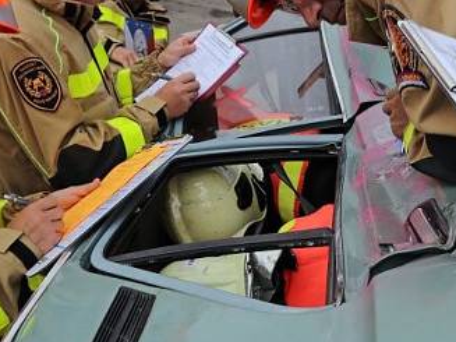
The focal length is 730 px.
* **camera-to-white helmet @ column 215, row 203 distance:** 5.0 ft
